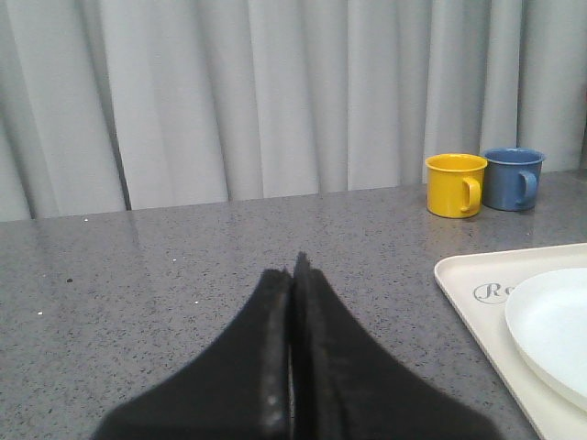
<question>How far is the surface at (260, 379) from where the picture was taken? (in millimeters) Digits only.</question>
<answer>68</answer>
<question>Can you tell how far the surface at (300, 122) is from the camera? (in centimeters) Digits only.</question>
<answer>67.7</answer>
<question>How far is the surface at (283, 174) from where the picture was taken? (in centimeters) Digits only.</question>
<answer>70.5</answer>
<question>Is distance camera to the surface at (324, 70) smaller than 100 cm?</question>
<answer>Yes.</answer>
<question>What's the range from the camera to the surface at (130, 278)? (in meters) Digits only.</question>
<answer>0.504</answer>
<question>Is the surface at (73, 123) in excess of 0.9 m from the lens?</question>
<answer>No.</answer>
